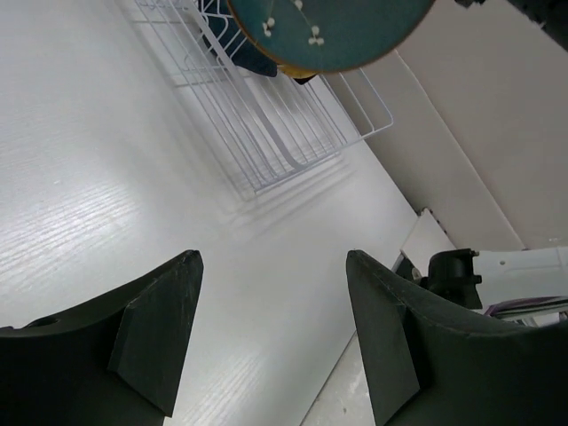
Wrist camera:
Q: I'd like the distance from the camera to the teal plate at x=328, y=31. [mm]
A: 330mm.
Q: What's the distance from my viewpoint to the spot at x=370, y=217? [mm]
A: 656mm.
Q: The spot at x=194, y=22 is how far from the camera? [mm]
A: 566mm.
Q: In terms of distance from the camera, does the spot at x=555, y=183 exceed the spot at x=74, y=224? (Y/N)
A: Y.
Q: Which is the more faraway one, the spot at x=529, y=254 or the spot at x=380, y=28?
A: The spot at x=529, y=254.
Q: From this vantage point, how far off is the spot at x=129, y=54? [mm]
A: 456mm.
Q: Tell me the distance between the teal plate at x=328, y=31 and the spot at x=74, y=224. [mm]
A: 307mm.
